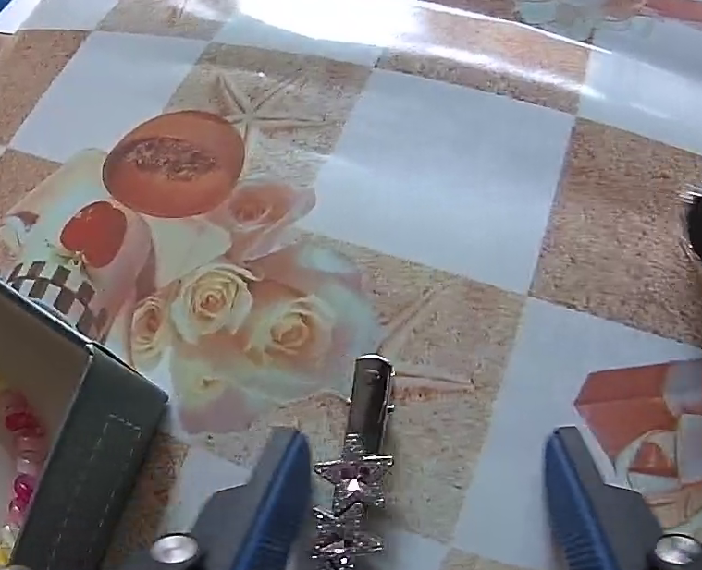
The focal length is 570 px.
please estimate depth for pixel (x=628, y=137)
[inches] ~6.0 inches
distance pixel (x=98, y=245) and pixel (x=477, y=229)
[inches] ~4.4 inches
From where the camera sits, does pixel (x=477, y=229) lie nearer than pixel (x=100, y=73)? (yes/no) yes
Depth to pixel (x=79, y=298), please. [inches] ~6.2 inches
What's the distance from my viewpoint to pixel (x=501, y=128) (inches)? ~6.3 inches
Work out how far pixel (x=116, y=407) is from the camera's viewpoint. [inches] ~4.6 inches
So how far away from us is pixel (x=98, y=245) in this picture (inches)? ~6.4 inches
